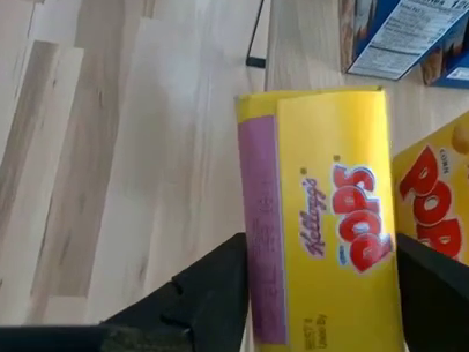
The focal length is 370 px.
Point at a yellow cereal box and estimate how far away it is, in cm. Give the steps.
Location: (317, 178)
Endpoints: (247, 240), (393, 230)
Apparent size = √((393 − 247)² + (240 − 230)²) = 146 px
Real size ≈ 3.6 cm
Distance from the camera = focal length × real size / apparent size = 370 × 3.6 / 146 = 9.1 cm
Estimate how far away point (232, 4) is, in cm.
41.5
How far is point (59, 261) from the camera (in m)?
0.314
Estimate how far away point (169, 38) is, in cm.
38.6
